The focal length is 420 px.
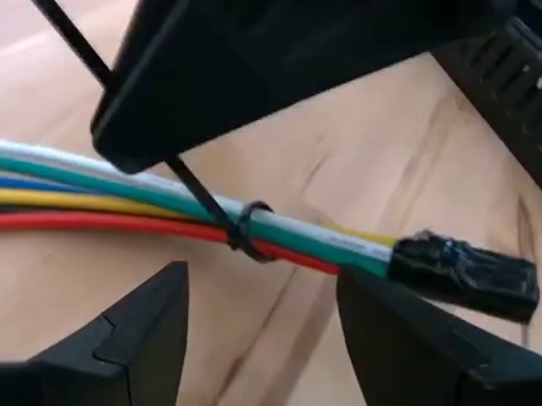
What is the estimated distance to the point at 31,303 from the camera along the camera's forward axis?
4.62 inches

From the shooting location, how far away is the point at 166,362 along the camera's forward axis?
0.076 m

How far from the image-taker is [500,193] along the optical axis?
233mm

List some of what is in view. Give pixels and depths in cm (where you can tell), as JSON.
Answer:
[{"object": "cables", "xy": [5, 195]}, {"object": "ziptie", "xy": [246, 229], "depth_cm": 12.5}]

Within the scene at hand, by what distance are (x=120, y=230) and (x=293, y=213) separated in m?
0.069

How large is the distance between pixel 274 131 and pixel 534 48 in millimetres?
152

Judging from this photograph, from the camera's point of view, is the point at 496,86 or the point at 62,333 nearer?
the point at 62,333

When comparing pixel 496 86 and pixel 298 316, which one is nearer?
pixel 298 316

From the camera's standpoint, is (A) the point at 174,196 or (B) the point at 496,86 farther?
(B) the point at 496,86

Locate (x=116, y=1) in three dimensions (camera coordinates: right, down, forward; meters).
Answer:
(-0.086, -0.112, 0.230)

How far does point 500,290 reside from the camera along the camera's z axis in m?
0.110

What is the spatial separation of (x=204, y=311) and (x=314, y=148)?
0.103 metres

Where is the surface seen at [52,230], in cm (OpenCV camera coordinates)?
(-7.3, 0.9, 13.4)

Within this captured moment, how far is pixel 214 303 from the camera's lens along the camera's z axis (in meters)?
0.138

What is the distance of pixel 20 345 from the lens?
0.359ft

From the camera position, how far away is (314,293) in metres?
0.155

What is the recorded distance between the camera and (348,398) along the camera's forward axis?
13.4 centimetres

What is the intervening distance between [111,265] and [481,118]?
24.0 cm
